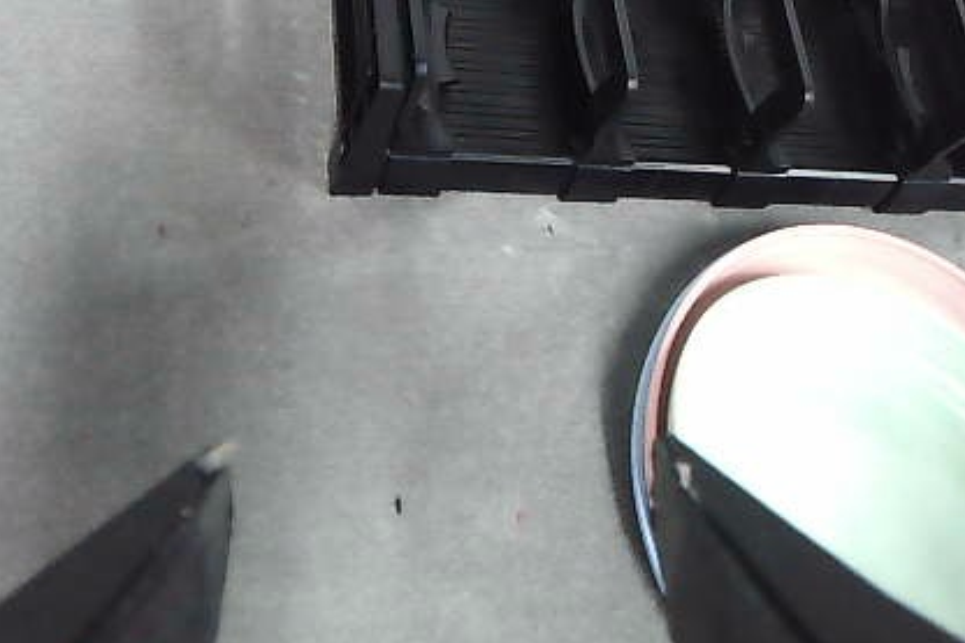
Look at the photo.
**Question:** In gripper-forward terms, how far away is the black rack seen at [729, 70] from the tips? Tell me briefly.
**Answer:** Close to 32.1cm.

**Question:** If you want to line up with the black rack seen at [729, 70], is it a left or a right move? Tell me briefly.
**Answer:** Right for the black rack seen at [729, 70].

